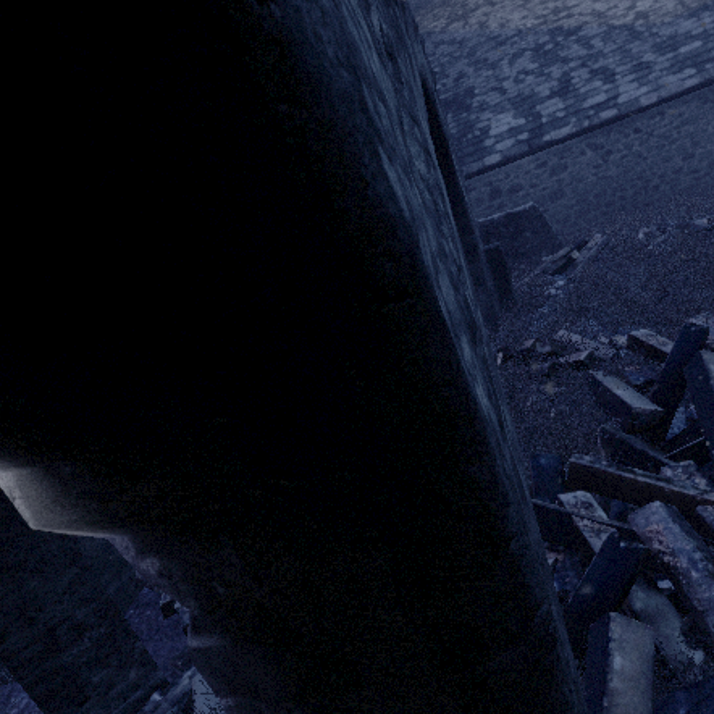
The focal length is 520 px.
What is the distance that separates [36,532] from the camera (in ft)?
10.1

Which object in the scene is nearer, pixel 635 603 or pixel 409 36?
pixel 635 603

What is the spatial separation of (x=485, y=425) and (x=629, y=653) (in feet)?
5.05

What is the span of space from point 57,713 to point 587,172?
608 inches

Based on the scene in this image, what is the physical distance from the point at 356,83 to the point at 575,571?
282 cm

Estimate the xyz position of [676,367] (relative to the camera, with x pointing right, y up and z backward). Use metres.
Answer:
(2.70, -0.11, -4.19)

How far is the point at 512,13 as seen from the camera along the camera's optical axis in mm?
16887

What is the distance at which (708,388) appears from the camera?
3.60 meters

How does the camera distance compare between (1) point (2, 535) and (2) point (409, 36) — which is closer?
(1) point (2, 535)

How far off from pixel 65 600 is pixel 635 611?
3.24 metres

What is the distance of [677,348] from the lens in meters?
4.27

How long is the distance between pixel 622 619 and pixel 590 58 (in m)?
16.7

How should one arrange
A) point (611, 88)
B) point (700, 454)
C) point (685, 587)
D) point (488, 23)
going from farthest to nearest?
1. point (488, 23)
2. point (611, 88)
3. point (700, 454)
4. point (685, 587)

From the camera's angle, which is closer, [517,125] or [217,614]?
[217,614]

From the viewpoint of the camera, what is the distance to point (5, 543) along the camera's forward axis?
300 centimetres

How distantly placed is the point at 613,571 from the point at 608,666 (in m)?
0.53

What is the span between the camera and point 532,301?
938cm

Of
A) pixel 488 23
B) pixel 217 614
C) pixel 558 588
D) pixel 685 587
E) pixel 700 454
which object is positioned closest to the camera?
pixel 217 614

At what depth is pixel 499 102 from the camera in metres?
15.3

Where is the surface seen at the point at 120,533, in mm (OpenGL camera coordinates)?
(-527, -405, -1165)

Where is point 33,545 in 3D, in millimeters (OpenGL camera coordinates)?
(-1885, -1125, -3070)

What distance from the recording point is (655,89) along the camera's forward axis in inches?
532

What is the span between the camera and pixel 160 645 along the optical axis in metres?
4.18
